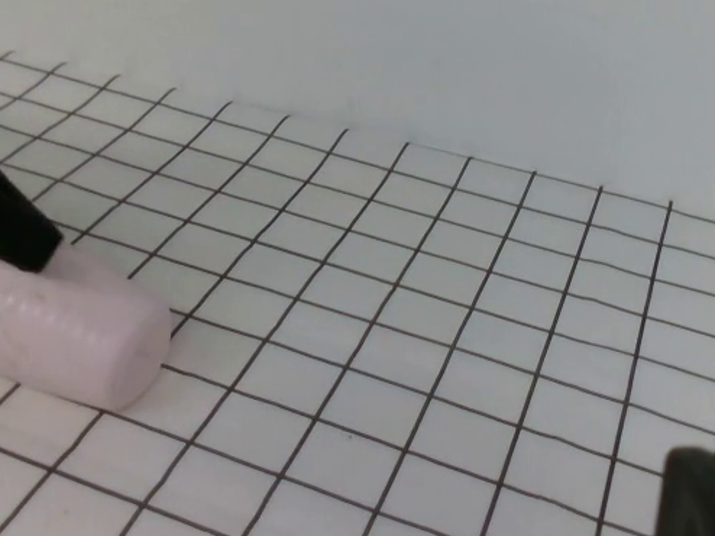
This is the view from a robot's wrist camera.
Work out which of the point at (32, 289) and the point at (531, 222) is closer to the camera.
The point at (32, 289) is closest.

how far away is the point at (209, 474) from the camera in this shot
42.8 centimeters from the camera.

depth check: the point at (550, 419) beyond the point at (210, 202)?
No.

